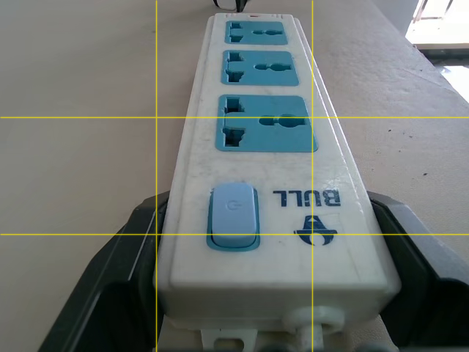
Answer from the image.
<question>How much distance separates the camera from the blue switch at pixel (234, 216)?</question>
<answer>69 mm.</answer>
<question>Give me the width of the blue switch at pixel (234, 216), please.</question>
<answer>12 mm.</answer>
